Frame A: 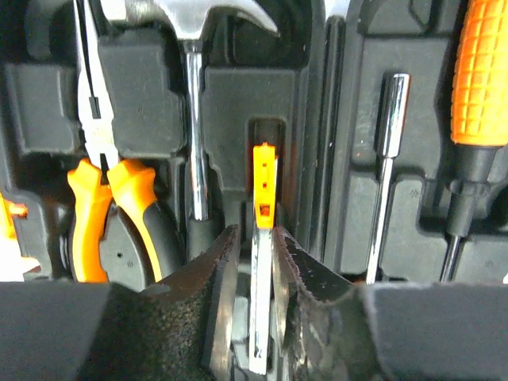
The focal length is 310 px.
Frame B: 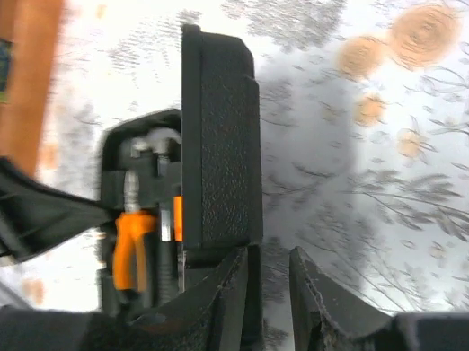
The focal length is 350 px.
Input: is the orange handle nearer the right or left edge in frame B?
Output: left
